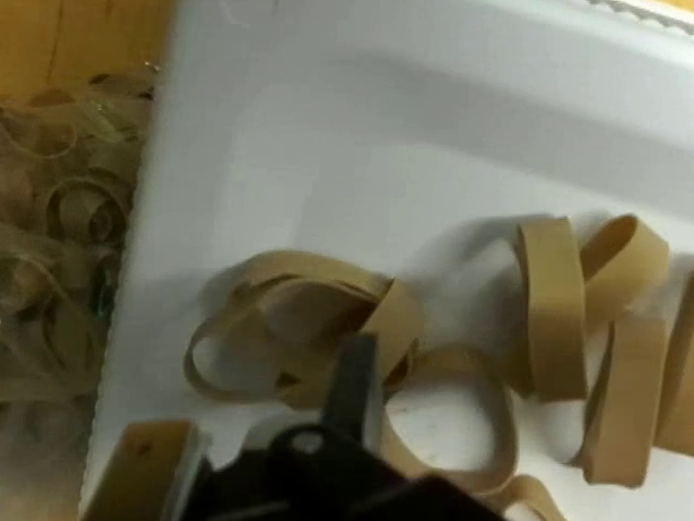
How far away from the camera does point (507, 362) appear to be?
0.22 meters

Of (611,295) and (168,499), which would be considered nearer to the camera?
(168,499)

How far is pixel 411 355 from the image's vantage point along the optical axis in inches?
8.52

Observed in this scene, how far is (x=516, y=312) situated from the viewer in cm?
21.6

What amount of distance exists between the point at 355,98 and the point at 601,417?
10.4cm

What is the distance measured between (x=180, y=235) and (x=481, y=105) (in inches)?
3.45

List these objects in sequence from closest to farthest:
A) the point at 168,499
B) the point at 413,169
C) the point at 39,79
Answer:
the point at 168,499
the point at 413,169
the point at 39,79

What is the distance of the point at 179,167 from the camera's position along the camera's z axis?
0.711 feet

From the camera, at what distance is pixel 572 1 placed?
18.8cm

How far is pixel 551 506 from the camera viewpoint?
23.0 centimetres

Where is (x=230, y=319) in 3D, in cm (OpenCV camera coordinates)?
(-3.0, 1.6, 21.9)

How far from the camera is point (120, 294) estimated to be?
23.2 cm

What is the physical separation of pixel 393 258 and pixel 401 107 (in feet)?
0.13

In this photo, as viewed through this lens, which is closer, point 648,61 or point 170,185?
point 648,61

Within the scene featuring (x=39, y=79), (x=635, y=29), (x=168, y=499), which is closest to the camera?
(x=168, y=499)

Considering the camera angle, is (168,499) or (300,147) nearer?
(168,499)

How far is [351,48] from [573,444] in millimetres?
127

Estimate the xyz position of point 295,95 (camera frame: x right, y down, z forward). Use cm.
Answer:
(-1.2, -4.2, 20.6)

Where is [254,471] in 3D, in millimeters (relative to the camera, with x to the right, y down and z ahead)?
(-13, 30, 117)

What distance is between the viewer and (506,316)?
21.7cm

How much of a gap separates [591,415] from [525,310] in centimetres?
4.1

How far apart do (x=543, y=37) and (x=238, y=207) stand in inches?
3.55

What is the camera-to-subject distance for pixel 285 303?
220 mm
